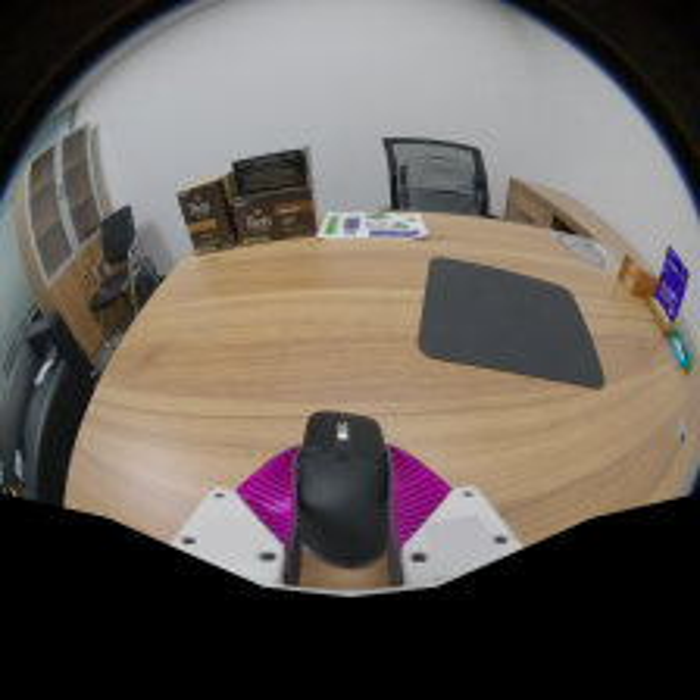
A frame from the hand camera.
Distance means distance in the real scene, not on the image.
the point at (495, 210) distance from the point at (482, 139): 53 cm.
the point at (482, 139) depth from viewpoint: 112 cm.
farther one between the point at (464, 470) and the point at (442, 410): The point at (442, 410).
the point at (423, 551) compared to the point at (435, 129), nearer: The point at (423, 551).
